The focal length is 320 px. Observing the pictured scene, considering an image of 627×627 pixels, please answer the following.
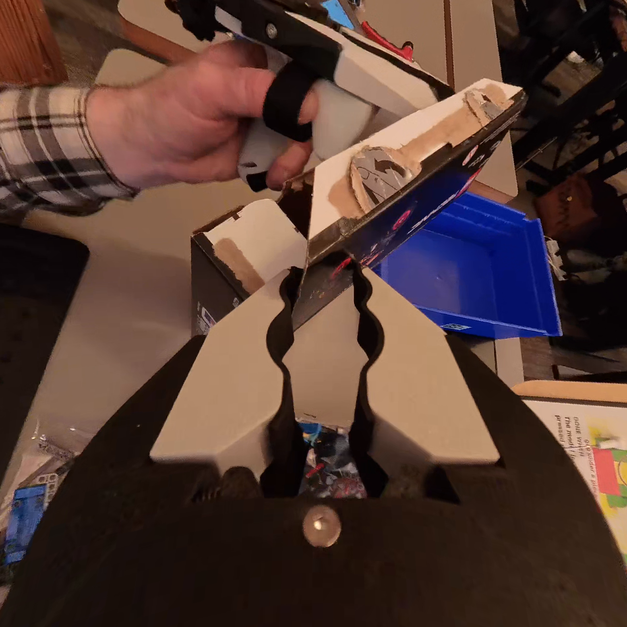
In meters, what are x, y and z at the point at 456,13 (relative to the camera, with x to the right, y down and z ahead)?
(0.368, -0.771, 0.784)

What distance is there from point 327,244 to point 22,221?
0.433 meters

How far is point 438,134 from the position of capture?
0.137m

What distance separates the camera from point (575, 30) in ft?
5.467

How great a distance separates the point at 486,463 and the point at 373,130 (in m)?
0.218

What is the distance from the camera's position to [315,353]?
44.7cm

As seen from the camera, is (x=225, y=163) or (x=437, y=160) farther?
(x=225, y=163)

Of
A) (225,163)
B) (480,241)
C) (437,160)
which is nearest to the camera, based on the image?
(437,160)

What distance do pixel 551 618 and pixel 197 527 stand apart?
49mm

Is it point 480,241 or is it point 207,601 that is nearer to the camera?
point 207,601

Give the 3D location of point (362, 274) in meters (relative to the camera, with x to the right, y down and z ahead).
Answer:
(0.019, -0.016, 0.122)

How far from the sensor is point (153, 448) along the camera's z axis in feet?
0.218

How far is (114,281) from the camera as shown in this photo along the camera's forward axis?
38.3 centimetres

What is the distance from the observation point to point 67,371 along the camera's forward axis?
347mm

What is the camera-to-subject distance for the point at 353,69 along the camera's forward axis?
0.494ft

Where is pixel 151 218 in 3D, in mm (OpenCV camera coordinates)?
(-204, -122, 416)

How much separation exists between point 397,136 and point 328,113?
0.208 ft

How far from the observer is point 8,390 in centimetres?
31.4

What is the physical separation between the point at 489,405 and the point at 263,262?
0.353 ft

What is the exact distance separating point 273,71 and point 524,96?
0.450 feet

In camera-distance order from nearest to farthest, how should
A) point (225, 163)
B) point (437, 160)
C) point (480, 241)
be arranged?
point (437, 160)
point (225, 163)
point (480, 241)

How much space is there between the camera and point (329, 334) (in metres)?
0.462
